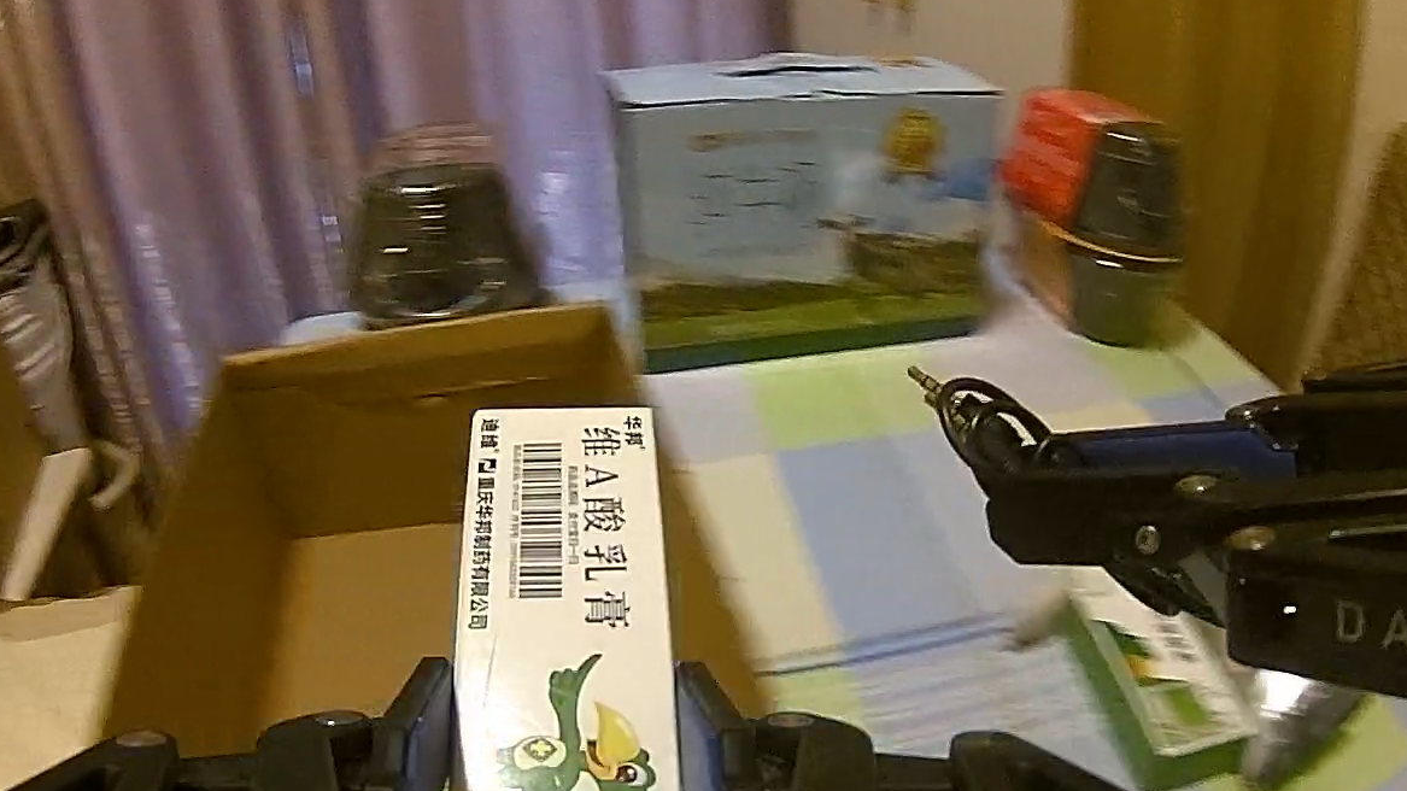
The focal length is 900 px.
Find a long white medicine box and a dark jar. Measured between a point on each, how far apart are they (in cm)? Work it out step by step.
Long white medicine box: pixel (569, 585), depth ≈ 14.4 cm
Dark jar: pixel (440, 240), depth ≈ 52.5 cm
Offset across the image ≈ 17.1 cm
Depth offset = 52.5 - 14.4 = 38.1 cm
Total distance = √(offset across the image² + depth offset²) = √(17.1² + 38.1²) = 41.8 cm
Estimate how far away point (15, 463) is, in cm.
114.0
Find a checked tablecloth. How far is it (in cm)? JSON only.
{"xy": [887, 513], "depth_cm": 50.1}
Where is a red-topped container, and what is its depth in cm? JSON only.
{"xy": [1103, 214], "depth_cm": 56.9}
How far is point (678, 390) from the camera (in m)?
0.624
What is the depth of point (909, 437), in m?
0.555
